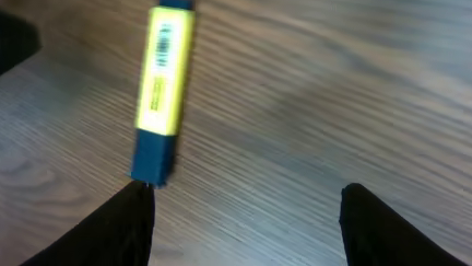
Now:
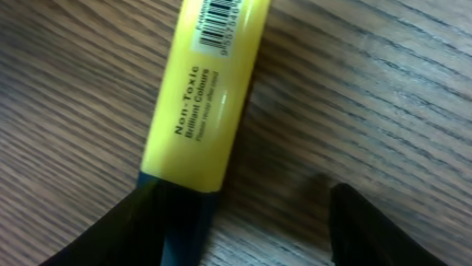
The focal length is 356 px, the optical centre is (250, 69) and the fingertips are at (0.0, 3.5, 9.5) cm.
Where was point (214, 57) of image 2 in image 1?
[163, 71]
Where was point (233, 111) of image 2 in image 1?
[175, 96]
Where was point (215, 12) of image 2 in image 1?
[161, 50]
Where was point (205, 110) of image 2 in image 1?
[162, 96]
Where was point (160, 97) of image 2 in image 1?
[141, 93]
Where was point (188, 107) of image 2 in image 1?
[154, 96]
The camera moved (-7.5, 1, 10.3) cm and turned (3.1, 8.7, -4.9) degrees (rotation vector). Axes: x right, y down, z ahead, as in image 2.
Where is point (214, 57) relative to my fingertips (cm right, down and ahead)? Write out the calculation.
In image 1: (163, 71)
Lens distortion: small
Without the rotation = (163, 71) rotated by (-3.1, -8.7, 4.9) degrees = (102, 81)
Parallax in x = 102 − 214 = -112 px
Pixels from centre = 102 − 250 = -148 px
Depth = (focal length × move right − pixels from centre × move ahead) ÷ parallax = (356 × (-7.5) − (-148) × 10.3) ÷ (-112) = (-2670 − (-1524.4)) ÷ (-112) = -1145.6 ÷ (-112) = 10.2 cm
Right of the camera = (x − centre x) × depth ÷ focal length = (214 − 250) × 10.2 ÷ 356 = -1.0 cm
Down from the camera = (y − centre y) × depth ÷ focal length = (57 − 69) × 10.2 ÷ 356 = -0.3 cm
Offset = (right, down, depth) − fingertips = (-1.0, -0.3, 10.2) − (0.0, 3.5, 9.5) = (-1.0, -3.8, 0.7) cm
If I closed now, would that point be between the fingertips? no
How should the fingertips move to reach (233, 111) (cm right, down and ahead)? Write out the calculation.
In image 1: (175, 96)
Lens distortion: small
Without the rotation = (175, 96) rotated by (-3.1, -8.7, 4.9) degrees = (113, 108)
Parallax in x = 113 − 233 = -120 px
Pixels from centre = 113 − 250 = -137 px
Depth = (focal length × move right − pixels from centre × move ahead) ÷ parallax = (356 × (-7.5) − (-137) × 10.3) ÷ (-120) = (-2670 − (-1411.1)) ÷ (-120) = -1258.9 ÷ (-120) = 10.5 cm
Right of the camera = (x − centre x) × depth ÷ focal length = (233 − 250) × 10.5 ÷ 356 = -0.5 cm
Down from the camera = (y − centre y) × depth ÷ focal length = (111 − 69) × 10.5 ÷ 356 = 1.2 cm
Offset = (right, down, depth) − fingertips = (-0.5, 1.2, 10.5) − (0.0, 3.5, 9.5) = (-0.5, -2.3, 1.0) cm
If I closed now, would that point be between the fingertips? no
